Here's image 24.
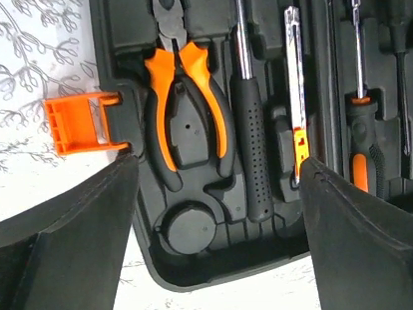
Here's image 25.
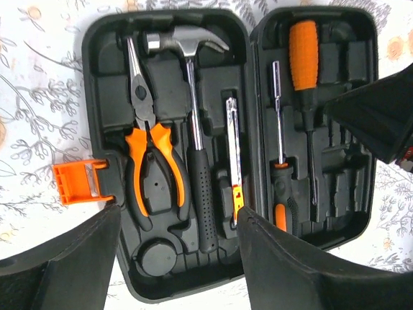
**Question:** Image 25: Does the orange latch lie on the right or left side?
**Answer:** left

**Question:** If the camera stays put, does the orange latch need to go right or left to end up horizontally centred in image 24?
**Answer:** right

